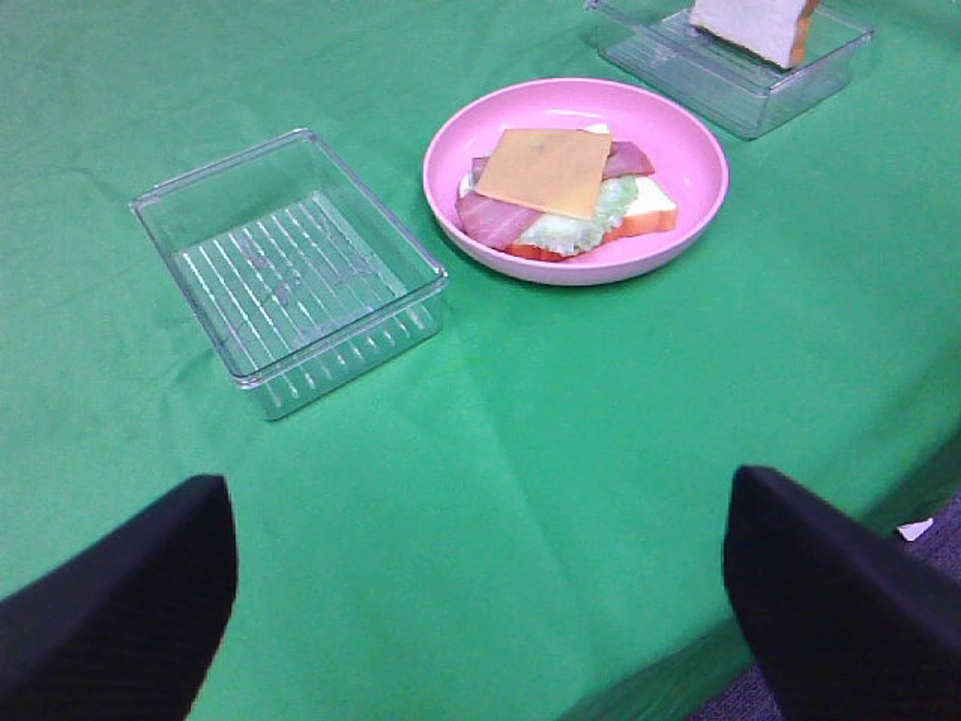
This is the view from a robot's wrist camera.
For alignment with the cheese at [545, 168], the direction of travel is right.
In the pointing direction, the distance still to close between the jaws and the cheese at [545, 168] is 41.5cm.
